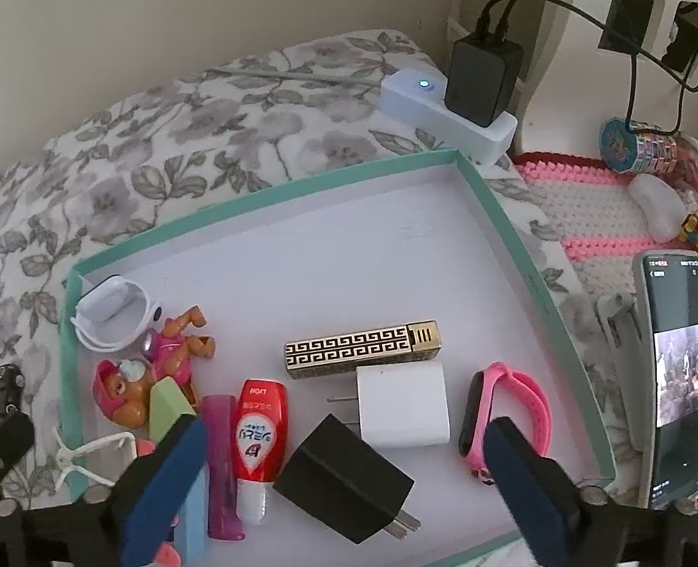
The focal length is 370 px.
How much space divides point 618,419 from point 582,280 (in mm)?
104

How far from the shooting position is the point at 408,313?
21.0cm

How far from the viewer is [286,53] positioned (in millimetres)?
372

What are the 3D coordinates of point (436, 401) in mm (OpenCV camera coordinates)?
(41, 54, 160)

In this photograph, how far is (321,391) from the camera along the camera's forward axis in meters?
0.190

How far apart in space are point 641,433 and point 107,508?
0.878 ft

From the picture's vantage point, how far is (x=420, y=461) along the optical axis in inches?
6.72

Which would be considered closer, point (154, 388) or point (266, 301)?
point (154, 388)

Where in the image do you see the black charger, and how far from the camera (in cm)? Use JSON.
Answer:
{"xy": [344, 478], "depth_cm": 13.1}

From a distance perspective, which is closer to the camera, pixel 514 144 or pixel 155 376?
pixel 155 376

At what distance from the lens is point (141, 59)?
0.356 m

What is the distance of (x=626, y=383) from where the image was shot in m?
0.184

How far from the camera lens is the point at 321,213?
0.246 metres

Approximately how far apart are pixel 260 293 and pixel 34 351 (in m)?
0.205

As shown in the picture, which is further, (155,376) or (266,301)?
(266,301)

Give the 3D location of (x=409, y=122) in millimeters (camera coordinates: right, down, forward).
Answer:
(52, -138, 290)

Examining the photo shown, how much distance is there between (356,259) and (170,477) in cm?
17.2

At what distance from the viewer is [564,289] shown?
21.8 centimetres

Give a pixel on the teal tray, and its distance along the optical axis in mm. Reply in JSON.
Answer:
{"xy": [532, 276], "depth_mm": 195}
